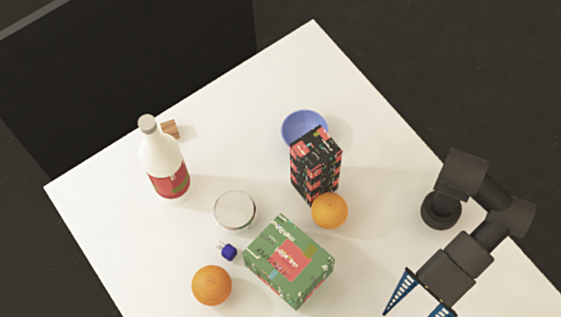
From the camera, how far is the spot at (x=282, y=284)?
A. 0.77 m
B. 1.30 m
B
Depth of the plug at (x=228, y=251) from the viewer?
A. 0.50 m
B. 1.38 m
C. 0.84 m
B
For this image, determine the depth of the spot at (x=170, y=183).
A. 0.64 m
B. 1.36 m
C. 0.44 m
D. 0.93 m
B
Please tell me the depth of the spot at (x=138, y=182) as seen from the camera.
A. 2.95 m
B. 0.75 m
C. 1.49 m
C
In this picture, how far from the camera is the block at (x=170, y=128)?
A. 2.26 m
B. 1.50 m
B
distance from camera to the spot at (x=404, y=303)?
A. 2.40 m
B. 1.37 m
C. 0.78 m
B
